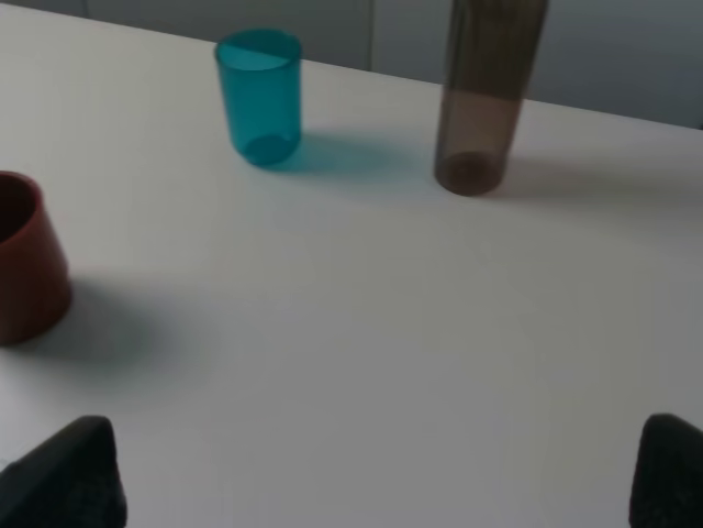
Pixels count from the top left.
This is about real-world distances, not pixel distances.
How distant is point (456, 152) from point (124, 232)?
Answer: About 10.6 in.
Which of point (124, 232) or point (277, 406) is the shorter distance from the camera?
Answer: Point (277, 406).
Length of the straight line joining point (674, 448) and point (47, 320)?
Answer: About 16.9 in.
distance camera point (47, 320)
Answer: About 17.7 in.
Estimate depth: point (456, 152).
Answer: About 21.2 in.
